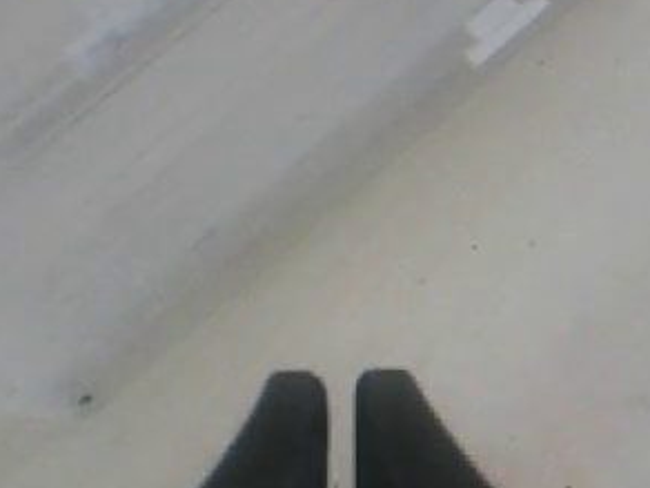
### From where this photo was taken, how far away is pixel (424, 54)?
36.2 cm

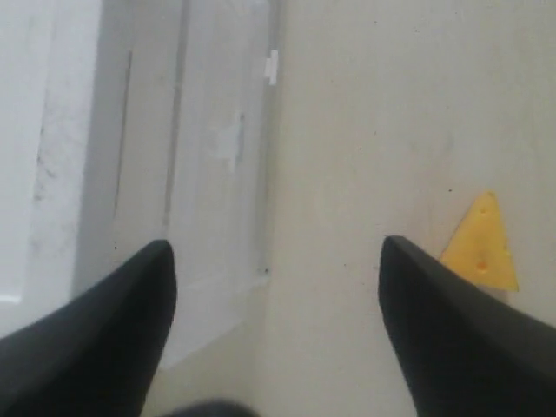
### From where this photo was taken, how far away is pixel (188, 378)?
38.4 cm

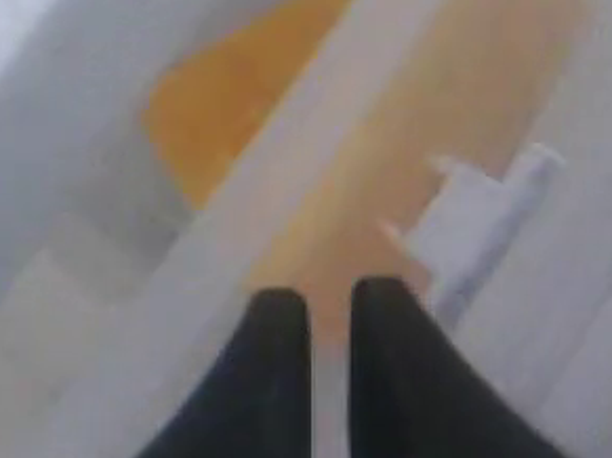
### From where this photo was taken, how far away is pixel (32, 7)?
12.1 cm

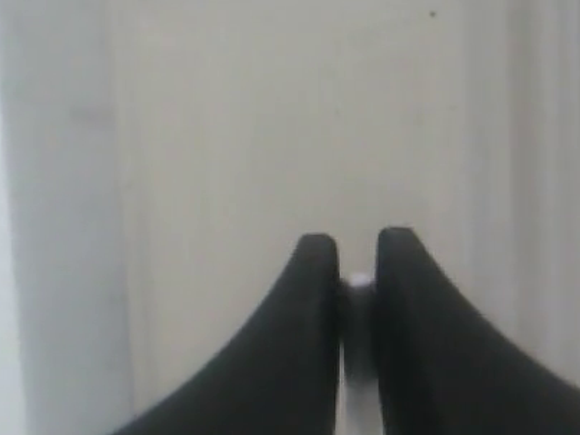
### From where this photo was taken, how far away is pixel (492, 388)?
7.4 cm

